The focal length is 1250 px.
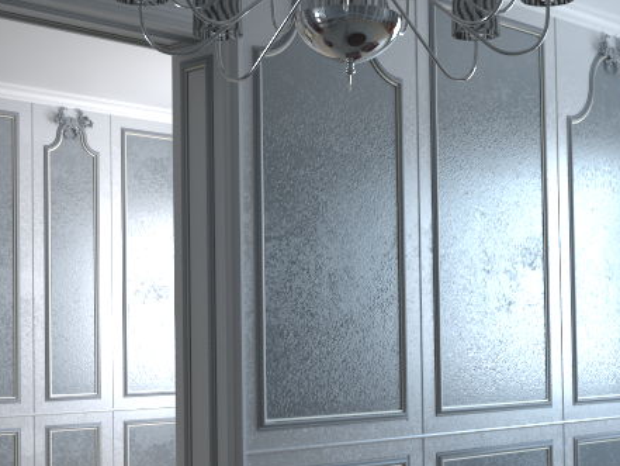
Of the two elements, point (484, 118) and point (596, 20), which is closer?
point (484, 118)

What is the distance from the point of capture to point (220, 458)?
181 inches

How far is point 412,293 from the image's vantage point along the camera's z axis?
5.30 m

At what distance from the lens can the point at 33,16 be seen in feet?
14.5

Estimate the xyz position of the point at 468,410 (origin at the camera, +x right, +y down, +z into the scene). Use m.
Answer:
(0.70, 0.79, 5.47)

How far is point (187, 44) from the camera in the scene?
15.6ft

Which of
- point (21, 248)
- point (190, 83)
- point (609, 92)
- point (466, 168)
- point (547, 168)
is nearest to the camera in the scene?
point (190, 83)

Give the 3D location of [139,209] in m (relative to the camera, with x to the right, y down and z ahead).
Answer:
(-1.16, -0.16, 8.84)

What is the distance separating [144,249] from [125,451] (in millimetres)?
1386

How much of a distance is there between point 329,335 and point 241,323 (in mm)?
459

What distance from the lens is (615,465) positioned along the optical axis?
6248mm

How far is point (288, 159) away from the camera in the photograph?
4.87 metres

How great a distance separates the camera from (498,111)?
5.79 meters

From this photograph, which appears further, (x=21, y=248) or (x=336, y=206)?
(x=21, y=248)

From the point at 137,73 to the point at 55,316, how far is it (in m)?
1.69

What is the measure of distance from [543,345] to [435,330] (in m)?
0.79

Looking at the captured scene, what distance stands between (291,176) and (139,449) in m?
4.30

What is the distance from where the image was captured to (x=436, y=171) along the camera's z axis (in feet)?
17.9

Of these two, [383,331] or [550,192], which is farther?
[550,192]

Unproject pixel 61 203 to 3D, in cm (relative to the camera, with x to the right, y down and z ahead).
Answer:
(-161, -19, 842)

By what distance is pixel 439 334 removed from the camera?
537 cm

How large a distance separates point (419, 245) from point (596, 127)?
5.01ft

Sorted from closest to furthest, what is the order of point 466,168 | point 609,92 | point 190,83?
point 190,83 < point 466,168 < point 609,92
